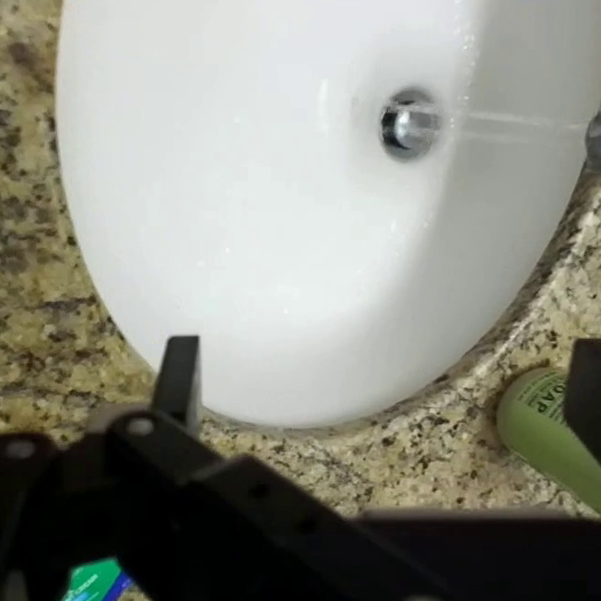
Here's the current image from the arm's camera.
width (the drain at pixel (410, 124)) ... 6 cm.
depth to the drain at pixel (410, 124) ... 56 cm.
